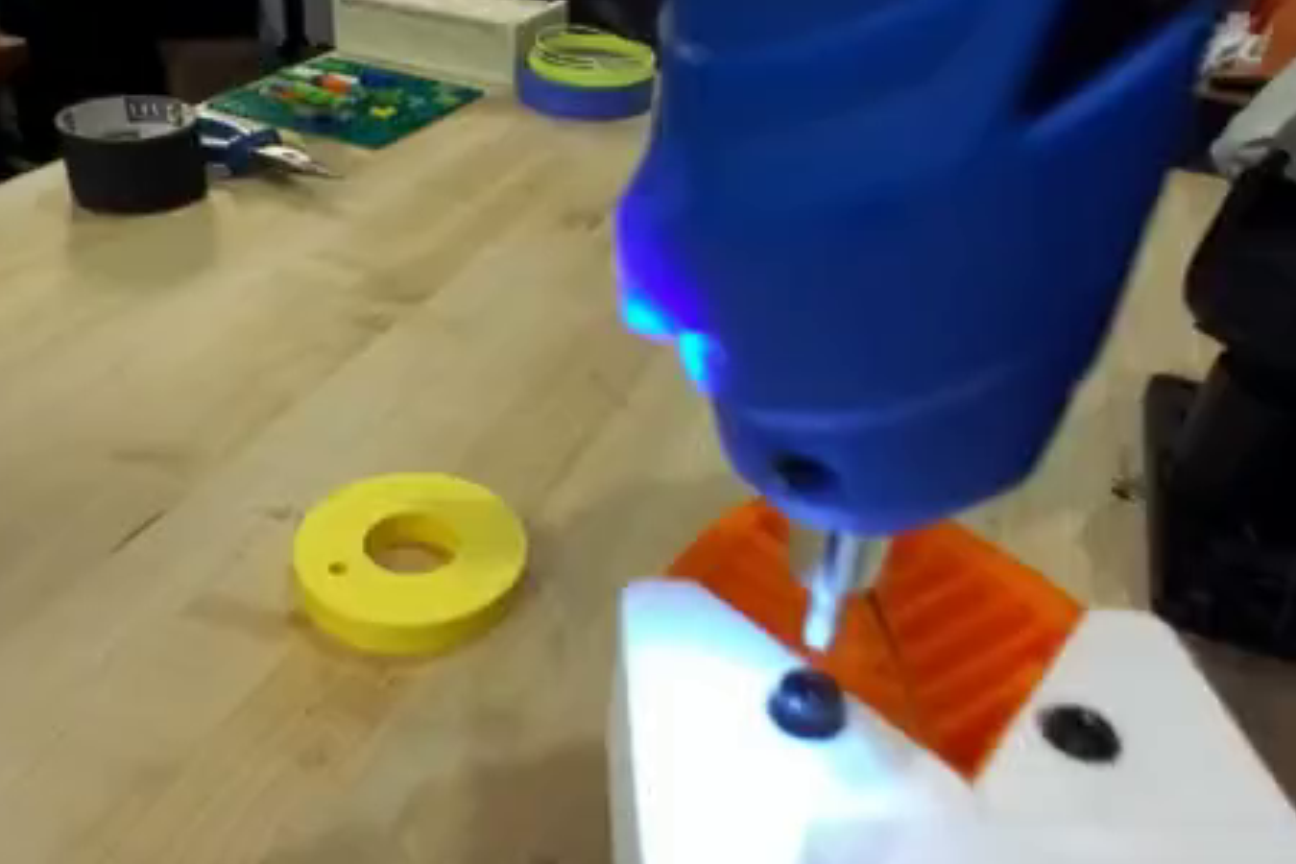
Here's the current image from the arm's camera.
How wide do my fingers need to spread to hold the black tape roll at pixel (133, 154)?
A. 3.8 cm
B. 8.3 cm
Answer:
B.
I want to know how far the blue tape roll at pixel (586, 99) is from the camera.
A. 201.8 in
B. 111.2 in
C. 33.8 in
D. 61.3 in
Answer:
C.
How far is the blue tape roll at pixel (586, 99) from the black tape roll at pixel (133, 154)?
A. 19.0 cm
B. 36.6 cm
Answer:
B.
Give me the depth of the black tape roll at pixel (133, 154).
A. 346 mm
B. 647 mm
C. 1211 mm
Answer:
B.
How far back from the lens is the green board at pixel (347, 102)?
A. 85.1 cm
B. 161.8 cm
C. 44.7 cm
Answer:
A.
